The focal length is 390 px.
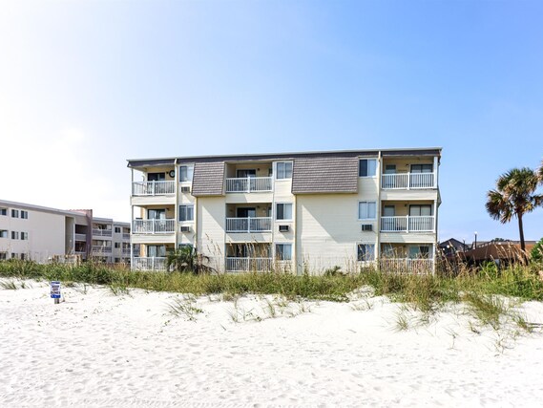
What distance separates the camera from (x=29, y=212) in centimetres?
5503

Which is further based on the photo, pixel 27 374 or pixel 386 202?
pixel 386 202

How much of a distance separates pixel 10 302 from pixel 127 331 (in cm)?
599

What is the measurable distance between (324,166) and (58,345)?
76.2ft

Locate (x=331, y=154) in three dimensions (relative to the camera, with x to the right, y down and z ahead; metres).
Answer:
(4.41, -3.65, 28.70)

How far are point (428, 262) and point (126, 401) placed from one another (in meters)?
9.43

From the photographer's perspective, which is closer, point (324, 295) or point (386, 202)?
point (324, 295)

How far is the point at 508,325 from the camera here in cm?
807

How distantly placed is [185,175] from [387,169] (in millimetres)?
15915

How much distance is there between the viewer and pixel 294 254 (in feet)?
94.8

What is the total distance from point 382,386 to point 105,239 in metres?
75.0

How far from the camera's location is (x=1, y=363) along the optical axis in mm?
6555

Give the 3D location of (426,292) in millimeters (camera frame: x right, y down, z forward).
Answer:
(3789, 2176, 9615)

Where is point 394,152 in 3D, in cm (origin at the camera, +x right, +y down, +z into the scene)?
(873, -366, 2779)

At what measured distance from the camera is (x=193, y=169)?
3128 centimetres

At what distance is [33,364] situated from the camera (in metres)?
6.50

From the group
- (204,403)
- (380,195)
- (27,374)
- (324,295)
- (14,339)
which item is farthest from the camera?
(380,195)

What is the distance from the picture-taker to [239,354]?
711cm

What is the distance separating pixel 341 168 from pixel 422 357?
72.8ft

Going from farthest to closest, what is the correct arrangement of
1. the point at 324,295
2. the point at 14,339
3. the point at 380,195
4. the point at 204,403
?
the point at 380,195 → the point at 324,295 → the point at 14,339 → the point at 204,403

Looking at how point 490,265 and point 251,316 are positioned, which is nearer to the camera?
point 251,316

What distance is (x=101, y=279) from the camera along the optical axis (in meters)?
14.8

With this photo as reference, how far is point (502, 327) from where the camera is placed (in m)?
8.01
